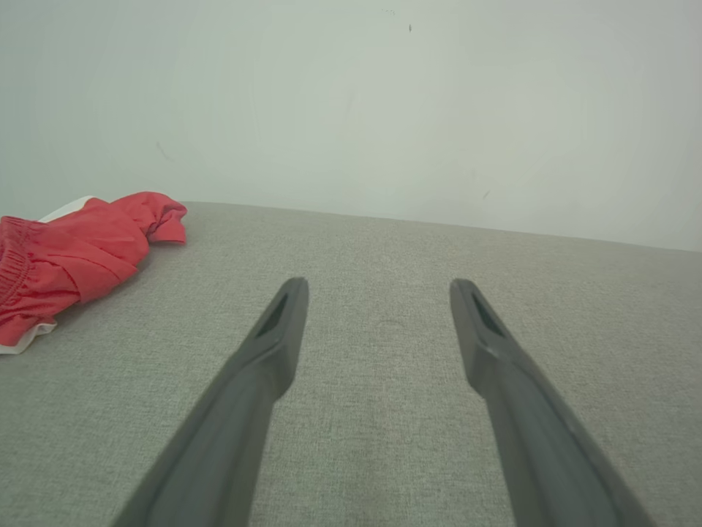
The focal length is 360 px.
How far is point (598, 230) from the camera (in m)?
0.70
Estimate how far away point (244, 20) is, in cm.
53.0
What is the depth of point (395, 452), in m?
0.20
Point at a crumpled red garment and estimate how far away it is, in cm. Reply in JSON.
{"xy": [36, 271], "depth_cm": 24.2}
